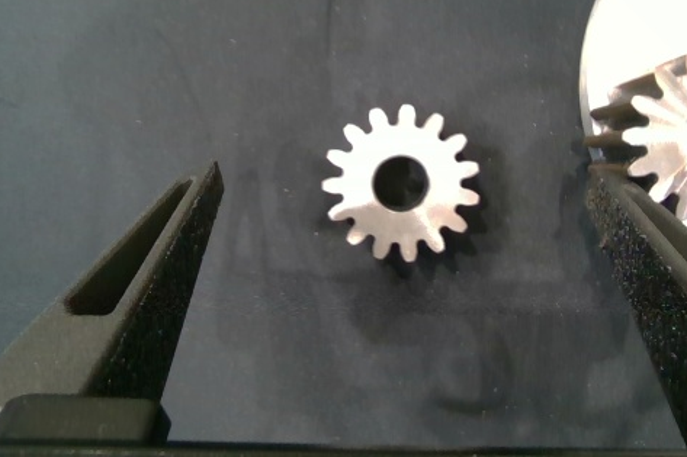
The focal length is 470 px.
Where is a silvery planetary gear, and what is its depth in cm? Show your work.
Location: (397, 225)
Opposite edges: (350, 125), (441, 228)
Size in pixels = √((441 − 350)² + (228 − 125)²) = 137 px
Physical size ≈ 3.7 cm
Distance = focal length × physical size / size in pixels = 470 × 3.7 / 137 = 12.7 cm
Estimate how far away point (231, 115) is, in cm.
15.2
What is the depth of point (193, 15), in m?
0.150
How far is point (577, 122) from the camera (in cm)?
14.8
